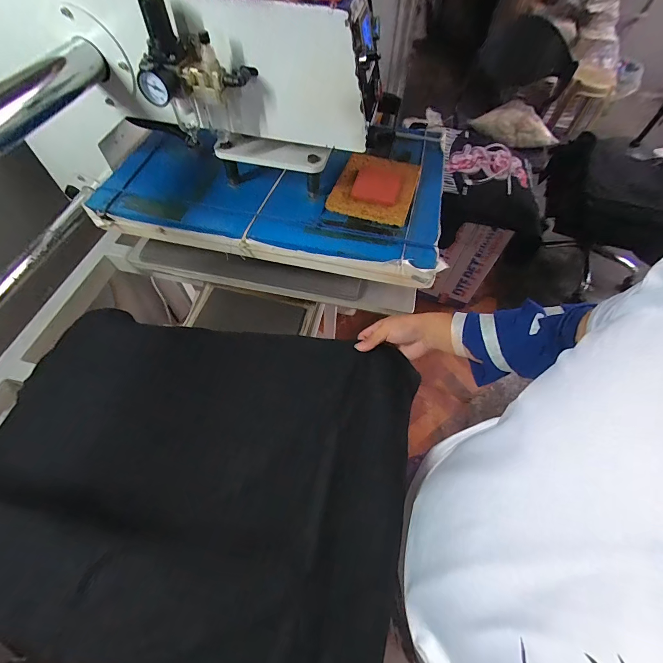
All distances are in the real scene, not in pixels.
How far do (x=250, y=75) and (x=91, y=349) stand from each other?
19.23 inches

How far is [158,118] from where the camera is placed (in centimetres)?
53.2

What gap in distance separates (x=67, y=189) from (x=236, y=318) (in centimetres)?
45.3

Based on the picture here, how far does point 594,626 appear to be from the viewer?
0.165 m

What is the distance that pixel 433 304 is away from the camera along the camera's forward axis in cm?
178.9

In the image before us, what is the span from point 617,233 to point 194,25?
184.5 cm

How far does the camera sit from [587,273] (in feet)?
5.931

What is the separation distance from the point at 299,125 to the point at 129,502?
0.569 m

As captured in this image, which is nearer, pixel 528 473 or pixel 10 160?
pixel 528 473

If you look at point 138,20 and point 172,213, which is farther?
point 172,213

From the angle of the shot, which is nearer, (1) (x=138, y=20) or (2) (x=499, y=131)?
(1) (x=138, y=20)

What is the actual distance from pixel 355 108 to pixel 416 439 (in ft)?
4.057

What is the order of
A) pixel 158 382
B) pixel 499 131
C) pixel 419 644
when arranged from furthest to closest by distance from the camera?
pixel 499 131, pixel 158 382, pixel 419 644

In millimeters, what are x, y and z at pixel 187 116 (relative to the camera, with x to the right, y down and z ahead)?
(-210, -315, 486)

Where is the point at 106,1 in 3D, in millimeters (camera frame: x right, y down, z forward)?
(-279, -410, 412)

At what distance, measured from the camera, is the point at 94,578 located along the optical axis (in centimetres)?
39.5

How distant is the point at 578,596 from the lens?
0.178 meters

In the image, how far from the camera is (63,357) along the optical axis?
1.809ft

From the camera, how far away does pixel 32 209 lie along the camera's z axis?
715 mm

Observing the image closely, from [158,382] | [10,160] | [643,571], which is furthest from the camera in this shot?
[10,160]

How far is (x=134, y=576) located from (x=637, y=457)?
507 mm

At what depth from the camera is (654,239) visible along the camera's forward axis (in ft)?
4.874

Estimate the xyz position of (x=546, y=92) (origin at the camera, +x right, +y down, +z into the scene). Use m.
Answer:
(1.304, -1.449, 2.015)
